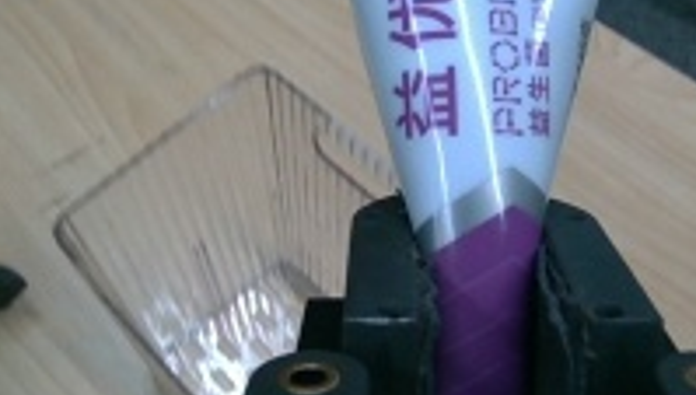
[request] How far off is the toothpaste tube at column 484, row 15 from whoever took this picture? Roughly is fine.
[reply] 9 centimetres
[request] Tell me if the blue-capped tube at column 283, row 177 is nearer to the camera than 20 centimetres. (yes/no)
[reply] This image doesn't seem to have a blue-capped tube in it.
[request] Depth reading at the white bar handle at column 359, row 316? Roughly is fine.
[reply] I don't see the white bar handle anywhere in the frame.
